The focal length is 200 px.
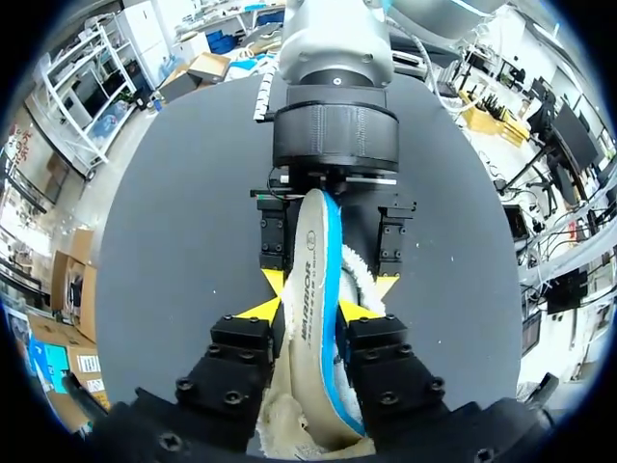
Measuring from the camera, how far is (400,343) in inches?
2.75

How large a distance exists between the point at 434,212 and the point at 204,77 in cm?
119.6

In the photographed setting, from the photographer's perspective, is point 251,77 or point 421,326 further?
point 251,77

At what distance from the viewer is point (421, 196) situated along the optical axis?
0.23 m

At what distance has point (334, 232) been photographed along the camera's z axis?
0.10 meters

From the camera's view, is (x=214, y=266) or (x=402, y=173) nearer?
(x=214, y=266)

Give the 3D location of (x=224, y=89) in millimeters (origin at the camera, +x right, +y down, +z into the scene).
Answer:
(-199, -316, 362)

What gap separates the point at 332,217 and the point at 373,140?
4.4 centimetres

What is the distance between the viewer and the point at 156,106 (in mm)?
1020

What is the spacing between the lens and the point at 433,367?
0.15m

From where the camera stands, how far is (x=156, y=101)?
3.267 feet

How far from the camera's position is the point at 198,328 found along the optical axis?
0.17 metres

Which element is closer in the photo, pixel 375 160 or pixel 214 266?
pixel 375 160

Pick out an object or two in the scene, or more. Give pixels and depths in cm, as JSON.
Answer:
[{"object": "insole", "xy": [310, 261], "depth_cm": 10.8}]

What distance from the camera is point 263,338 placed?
73 millimetres

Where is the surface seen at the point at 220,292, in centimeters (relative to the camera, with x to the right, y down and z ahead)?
(-9.5, 7.0, 19.1)

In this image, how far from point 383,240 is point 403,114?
266 mm

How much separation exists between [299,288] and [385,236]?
84 millimetres
